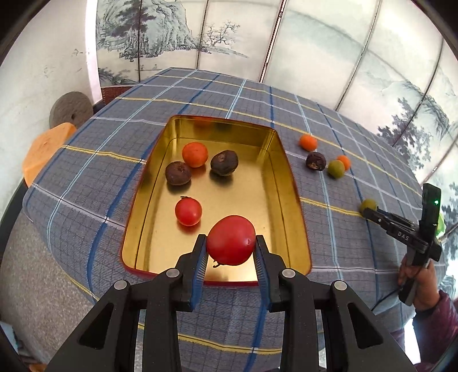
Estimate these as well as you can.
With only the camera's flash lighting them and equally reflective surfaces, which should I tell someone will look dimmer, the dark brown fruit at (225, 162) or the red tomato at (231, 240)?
the dark brown fruit

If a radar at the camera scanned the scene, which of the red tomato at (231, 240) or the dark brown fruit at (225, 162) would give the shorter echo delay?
the red tomato

